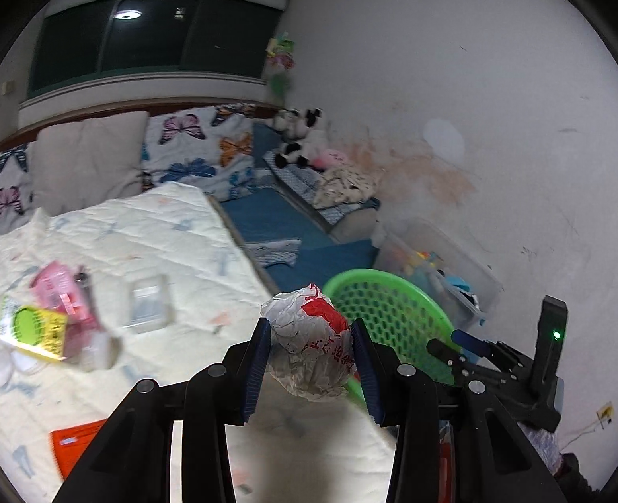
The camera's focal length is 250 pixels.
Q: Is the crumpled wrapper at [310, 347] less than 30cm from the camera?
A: yes
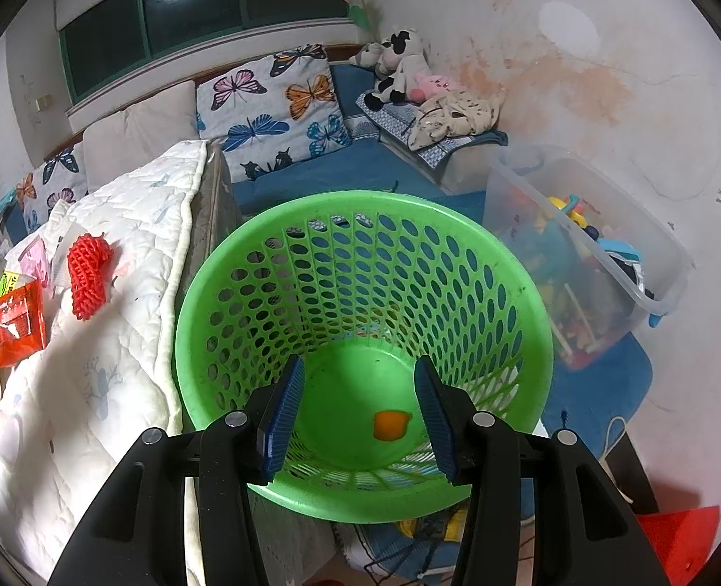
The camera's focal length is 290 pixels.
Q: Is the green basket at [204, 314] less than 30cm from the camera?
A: yes
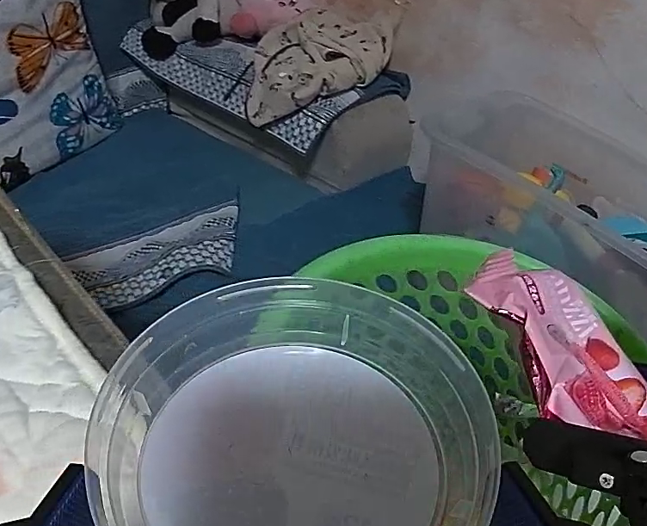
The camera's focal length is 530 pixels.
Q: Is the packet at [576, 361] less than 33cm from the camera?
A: yes
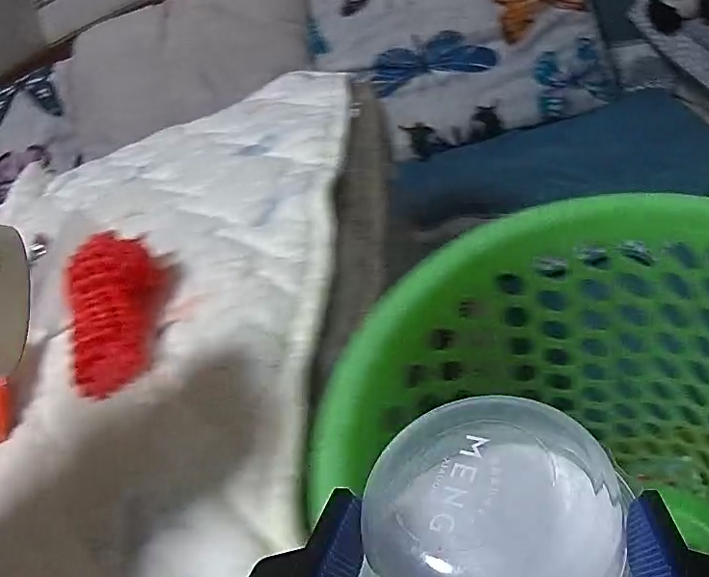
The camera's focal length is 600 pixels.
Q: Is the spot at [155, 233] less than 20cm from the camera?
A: no
